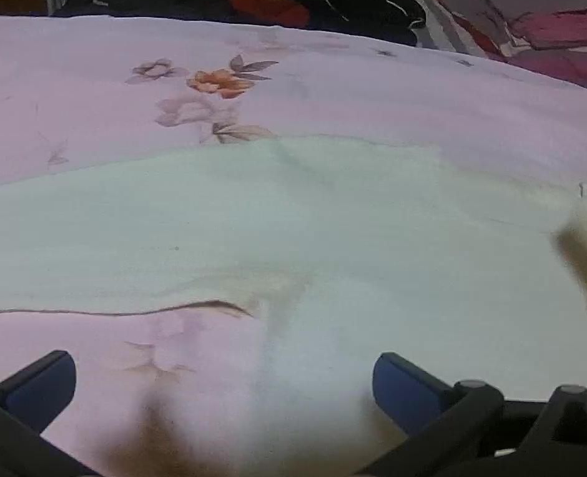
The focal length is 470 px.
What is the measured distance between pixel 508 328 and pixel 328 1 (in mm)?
1094

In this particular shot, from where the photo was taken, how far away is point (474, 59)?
51.8 cm

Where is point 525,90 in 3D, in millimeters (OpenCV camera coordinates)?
(272, -167, 469)

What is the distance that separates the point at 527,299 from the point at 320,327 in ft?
0.460

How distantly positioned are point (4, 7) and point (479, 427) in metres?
2.351

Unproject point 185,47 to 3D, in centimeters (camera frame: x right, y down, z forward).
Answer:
(-10.6, -19.7, 44.1)

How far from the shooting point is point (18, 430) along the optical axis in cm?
6.8

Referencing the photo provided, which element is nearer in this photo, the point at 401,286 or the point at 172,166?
the point at 401,286

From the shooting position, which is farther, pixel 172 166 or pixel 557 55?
pixel 557 55

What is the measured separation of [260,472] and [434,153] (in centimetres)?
27.5

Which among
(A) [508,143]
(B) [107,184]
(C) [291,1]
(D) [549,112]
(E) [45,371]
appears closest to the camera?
(E) [45,371]

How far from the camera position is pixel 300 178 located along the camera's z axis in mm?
325

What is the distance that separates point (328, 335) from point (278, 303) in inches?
1.28

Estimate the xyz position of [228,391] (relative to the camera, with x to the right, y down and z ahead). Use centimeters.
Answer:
(-3.0, 7.3, 21.3)

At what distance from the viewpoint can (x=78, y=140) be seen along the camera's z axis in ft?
1.092

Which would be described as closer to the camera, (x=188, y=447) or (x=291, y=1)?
(x=188, y=447)

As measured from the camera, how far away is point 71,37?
45.4 cm

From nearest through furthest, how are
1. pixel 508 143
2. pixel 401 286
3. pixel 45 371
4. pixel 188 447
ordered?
pixel 45 371
pixel 188 447
pixel 401 286
pixel 508 143

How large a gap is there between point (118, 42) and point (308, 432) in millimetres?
435

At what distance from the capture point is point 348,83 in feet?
1.375

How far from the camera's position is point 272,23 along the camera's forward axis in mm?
1042

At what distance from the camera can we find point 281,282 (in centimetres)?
26.1

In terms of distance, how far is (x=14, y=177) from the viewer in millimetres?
299
